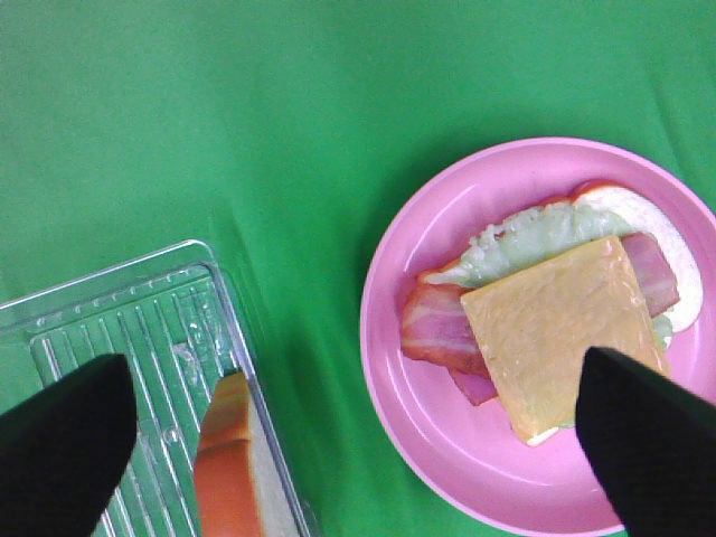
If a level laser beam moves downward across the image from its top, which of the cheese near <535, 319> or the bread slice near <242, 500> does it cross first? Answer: The cheese.
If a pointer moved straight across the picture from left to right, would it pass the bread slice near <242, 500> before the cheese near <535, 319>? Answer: Yes.
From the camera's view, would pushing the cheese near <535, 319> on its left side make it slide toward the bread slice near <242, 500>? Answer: No.
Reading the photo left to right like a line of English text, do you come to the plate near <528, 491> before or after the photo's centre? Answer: After.
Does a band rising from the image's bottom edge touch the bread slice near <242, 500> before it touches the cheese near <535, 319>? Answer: Yes.
